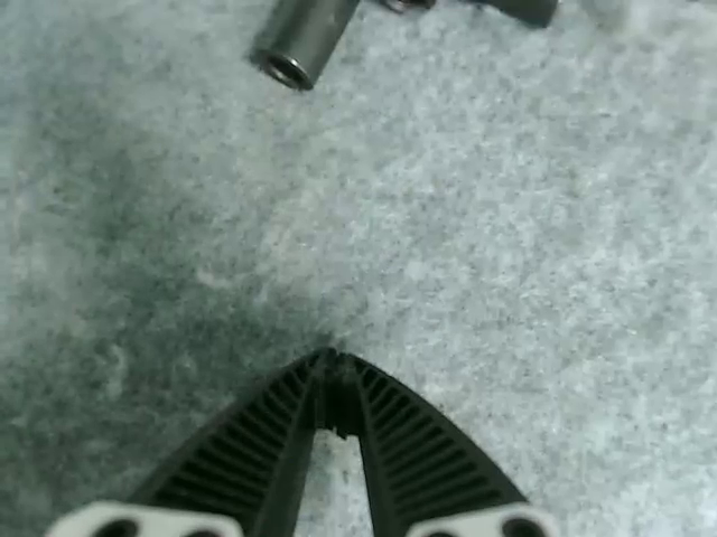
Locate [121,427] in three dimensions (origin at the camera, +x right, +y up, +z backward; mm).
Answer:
(-64, -41, -131)

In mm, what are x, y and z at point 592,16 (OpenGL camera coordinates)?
(66, 75, -151)

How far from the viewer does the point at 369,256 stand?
0.455 feet

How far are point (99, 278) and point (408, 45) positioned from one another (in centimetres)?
11.0

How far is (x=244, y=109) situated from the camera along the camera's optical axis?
146 mm

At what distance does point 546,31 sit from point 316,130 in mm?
74

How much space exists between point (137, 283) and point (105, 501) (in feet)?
0.184

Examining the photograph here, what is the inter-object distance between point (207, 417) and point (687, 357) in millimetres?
128

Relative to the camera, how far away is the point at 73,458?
13.0cm

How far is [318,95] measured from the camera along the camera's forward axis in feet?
0.482

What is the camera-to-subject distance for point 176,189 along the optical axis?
14.2cm

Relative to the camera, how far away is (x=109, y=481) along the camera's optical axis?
12.9 centimetres

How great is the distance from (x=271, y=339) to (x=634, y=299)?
3.88 inches

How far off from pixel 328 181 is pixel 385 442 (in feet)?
0.248

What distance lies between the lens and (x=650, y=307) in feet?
0.450

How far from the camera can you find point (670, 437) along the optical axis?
0.431ft

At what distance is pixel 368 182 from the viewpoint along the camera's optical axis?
0.143m

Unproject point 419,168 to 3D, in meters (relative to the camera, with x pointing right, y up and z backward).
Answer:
(0.014, 0.029, -0.143)
